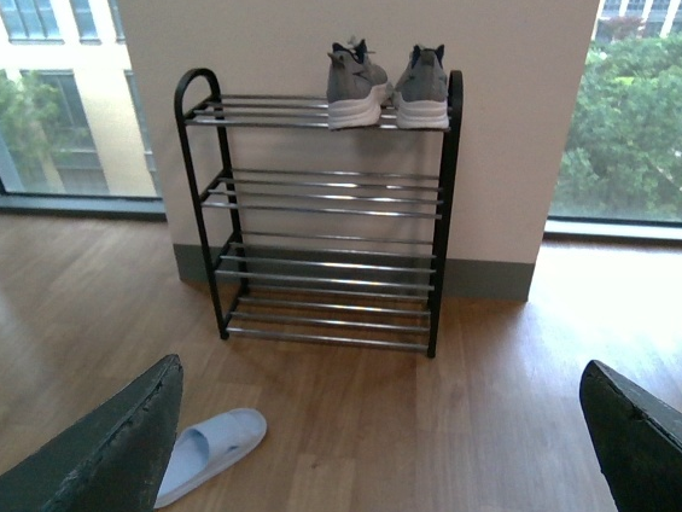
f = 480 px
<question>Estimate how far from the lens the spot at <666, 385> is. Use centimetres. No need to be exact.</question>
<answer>about 94 centimeters</answer>
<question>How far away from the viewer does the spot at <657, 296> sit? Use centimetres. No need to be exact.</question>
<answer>about 118 centimeters</answer>
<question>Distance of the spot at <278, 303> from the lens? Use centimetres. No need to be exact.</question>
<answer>about 116 centimeters</answer>
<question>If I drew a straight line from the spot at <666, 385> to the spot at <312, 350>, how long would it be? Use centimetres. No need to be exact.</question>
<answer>about 73 centimeters</answer>
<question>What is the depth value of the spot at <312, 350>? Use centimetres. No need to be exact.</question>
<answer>about 107 centimeters</answer>
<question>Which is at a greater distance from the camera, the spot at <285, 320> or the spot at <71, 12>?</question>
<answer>the spot at <71, 12></answer>
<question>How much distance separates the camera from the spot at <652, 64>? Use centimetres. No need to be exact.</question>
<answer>about 116 centimeters</answer>
